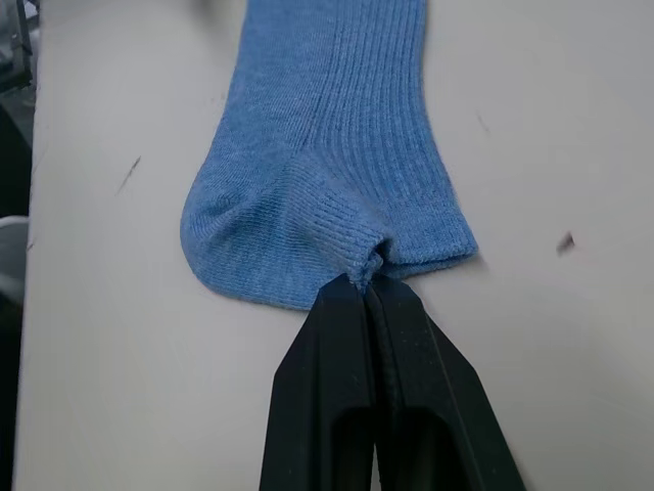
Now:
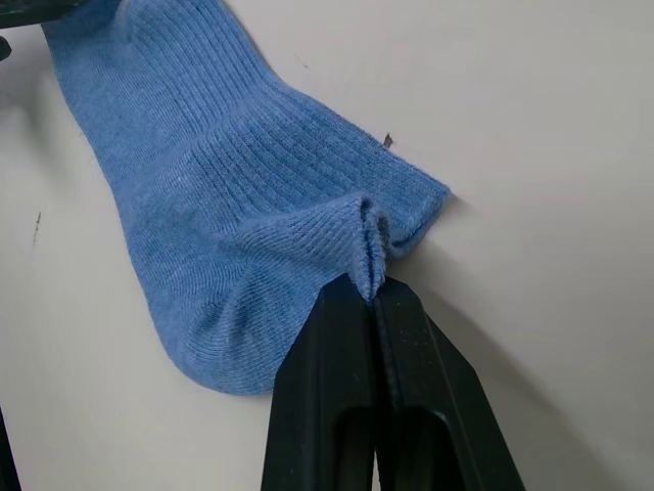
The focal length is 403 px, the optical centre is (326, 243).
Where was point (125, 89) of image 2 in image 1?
[284, 76]
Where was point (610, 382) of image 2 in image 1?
out of view
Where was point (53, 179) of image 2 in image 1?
[165, 131]
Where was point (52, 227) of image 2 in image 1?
[148, 179]
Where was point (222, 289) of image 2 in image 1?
moved
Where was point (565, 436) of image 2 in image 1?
out of view
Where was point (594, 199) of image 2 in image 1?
out of view
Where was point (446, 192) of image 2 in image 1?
moved
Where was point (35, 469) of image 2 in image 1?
[39, 441]
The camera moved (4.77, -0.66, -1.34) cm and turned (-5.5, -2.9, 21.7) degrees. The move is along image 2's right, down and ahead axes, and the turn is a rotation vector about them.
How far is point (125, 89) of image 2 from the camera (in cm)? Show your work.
Match in image 1: (284, 76)
Lens distortion: small
Corrected for the turn = (284, 76) rotated by (5.5, 2.9, -21.7) degrees = (235, 56)
Shift in x = 235 − 125 = 110 px
Pixels from centre = 235 − 326 = -91 px
Depth = (focal length × move right − pixels from centre × move ahead) / shift = (403 × 4.77 − (-91) × (-1.34)) / 110 = (1922.31 − 121.94) / 110 = 1800.37 / 110 = 16.4 cm
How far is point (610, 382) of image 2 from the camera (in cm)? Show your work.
Match in image 1: out of view, so can't triangulate
Estimated depth ≈ 8.0 cm
